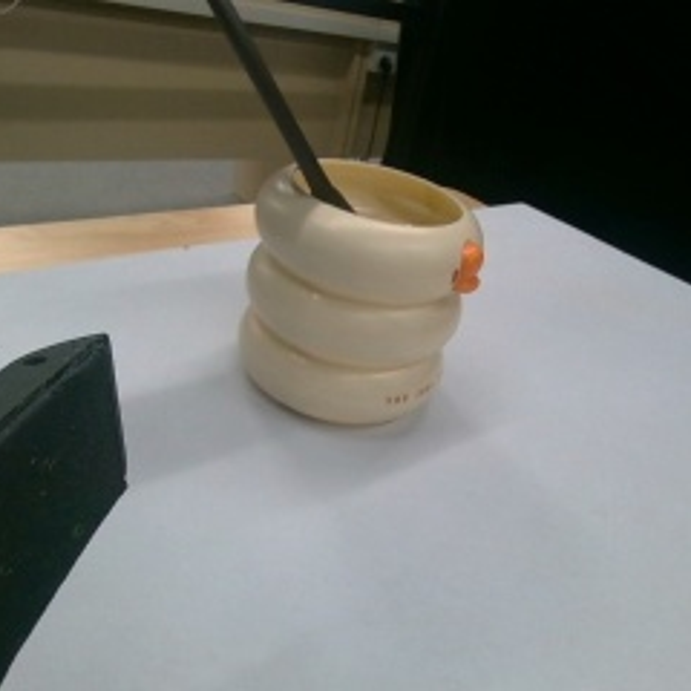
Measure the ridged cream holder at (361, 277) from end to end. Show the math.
Physical span: about 12.7 cm
Edges: (343, 420), (378, 166)
Span in the image = sqrt((378 - 343)^2 + (420 - 166)^2) = 256 px
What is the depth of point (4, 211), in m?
1.86
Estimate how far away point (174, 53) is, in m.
1.48
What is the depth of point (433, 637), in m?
0.21
